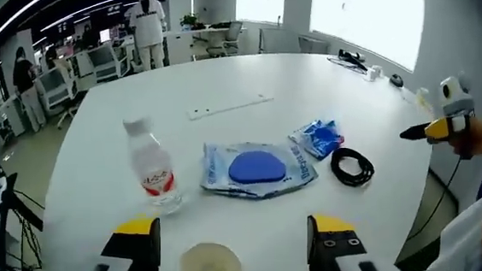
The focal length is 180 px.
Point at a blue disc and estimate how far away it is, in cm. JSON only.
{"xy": [254, 167], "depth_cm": 34.4}
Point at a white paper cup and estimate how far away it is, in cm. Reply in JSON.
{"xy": [209, 268], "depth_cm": 15.0}
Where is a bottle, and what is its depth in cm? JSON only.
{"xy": [149, 158], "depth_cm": 19.6}
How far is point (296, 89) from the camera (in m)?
0.681
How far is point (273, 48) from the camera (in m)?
1.570
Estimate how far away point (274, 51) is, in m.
1.582
